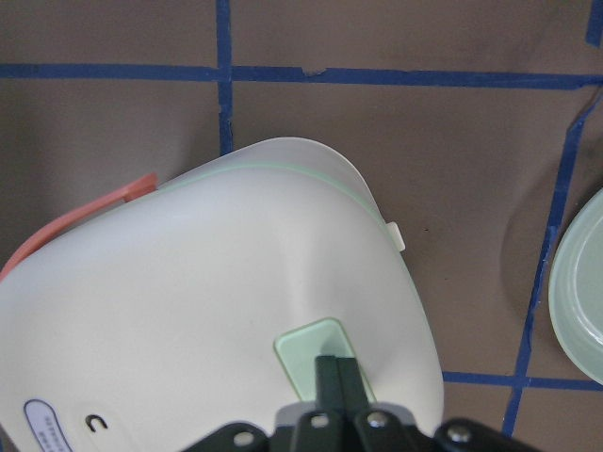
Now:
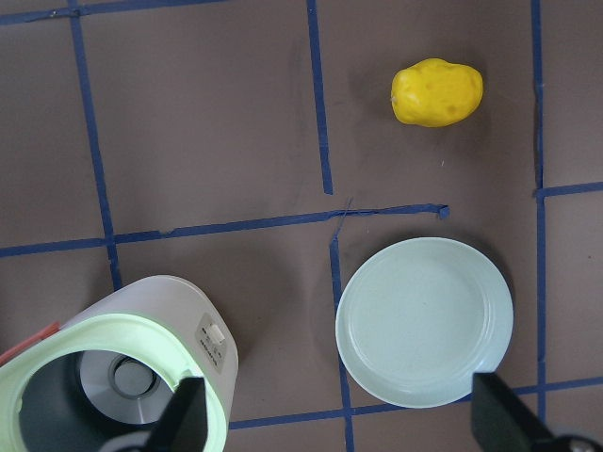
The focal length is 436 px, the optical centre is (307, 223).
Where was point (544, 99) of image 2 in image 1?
out of view
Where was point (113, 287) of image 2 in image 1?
[220, 148]
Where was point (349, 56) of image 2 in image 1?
out of view
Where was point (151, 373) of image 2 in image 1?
hidden
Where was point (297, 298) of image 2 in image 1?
[492, 208]
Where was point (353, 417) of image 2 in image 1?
[526, 389]
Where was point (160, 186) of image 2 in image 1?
out of view
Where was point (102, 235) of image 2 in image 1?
[213, 64]
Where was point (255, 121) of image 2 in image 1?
out of view
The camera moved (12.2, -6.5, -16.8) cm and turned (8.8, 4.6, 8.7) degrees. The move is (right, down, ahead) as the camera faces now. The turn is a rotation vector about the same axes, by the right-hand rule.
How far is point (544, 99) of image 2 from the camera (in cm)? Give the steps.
In image 1: out of view, so can't triangulate
Estimated depth ~ 47.3 cm
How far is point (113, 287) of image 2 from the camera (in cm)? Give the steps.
In image 1: (220, 148)
Lens distortion: small
Corrected for the turn = (220, 148) rotated by (-8.8, -4.6, -8.7) degrees = (179, 231)
Disparity in x = 179 - 113 = 66 px
Pixels from centre = 179 - 307 = -128 px
Depth = (focal length * move right - pixels from centre * move ahead) / disparity = (436 * 12.2 - (-128) * (-16.8)) / 66 = (5319.2 - 2150.4) / 66 = 3168.8 / 66 = 48.0 cm
